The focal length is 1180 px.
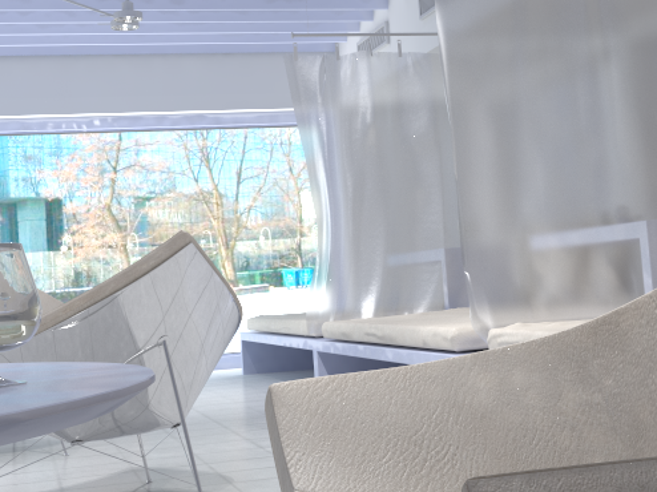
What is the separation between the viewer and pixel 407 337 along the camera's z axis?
4.87 meters

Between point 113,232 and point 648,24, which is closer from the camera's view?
point 648,24

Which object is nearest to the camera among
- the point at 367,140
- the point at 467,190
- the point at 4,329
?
the point at 4,329

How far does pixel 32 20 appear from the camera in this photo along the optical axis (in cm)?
776

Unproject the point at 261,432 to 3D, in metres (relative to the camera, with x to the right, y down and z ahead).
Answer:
(-0.28, 0.77, 4.96)

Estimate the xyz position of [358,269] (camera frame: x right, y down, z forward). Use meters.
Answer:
(0.16, 0.12, 6.48)

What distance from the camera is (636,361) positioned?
146 cm

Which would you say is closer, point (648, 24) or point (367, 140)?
point (648, 24)

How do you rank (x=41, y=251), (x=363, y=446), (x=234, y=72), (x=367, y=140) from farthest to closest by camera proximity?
(x=41, y=251) > (x=234, y=72) > (x=367, y=140) > (x=363, y=446)

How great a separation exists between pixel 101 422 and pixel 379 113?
3573mm

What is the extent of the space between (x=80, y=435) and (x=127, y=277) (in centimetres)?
47

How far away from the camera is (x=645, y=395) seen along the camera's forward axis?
142 cm

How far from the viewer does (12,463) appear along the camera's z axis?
4549 millimetres

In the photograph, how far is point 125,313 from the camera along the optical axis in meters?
3.12

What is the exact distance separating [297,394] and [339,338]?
445 centimetres

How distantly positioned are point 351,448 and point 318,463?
0.16 ft

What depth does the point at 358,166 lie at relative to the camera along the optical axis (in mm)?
6495

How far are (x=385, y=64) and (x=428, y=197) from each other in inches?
31.0

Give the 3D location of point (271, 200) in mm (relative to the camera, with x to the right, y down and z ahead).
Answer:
(-529, -433, 11049)

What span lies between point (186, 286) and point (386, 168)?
3.42 m

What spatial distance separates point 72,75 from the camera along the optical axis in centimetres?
888

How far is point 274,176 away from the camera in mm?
11071
